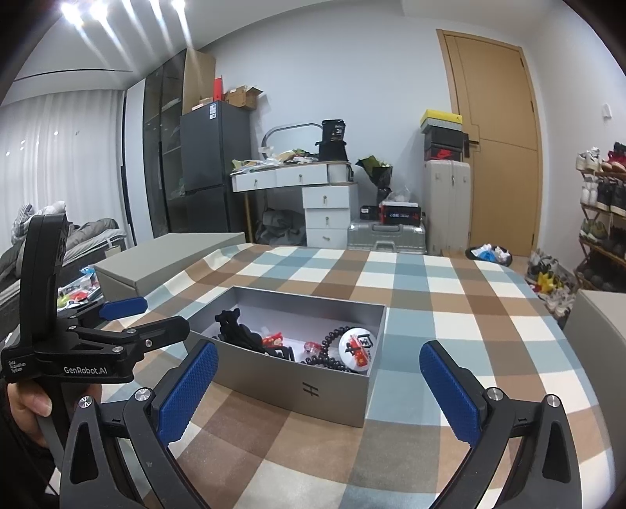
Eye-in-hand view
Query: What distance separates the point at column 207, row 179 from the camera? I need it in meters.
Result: 1.82 m.
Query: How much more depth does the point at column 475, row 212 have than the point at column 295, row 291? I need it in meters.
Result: I'd say 1.30 m.
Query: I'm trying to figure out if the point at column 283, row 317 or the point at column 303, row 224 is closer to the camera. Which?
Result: The point at column 283, row 317 is nearer the lens.
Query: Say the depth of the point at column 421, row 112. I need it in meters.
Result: 1.54 m.
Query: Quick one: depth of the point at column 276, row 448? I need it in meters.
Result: Its depth is about 0.15 m.
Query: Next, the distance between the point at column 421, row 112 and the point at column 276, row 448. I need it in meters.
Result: I get 2.19 m.
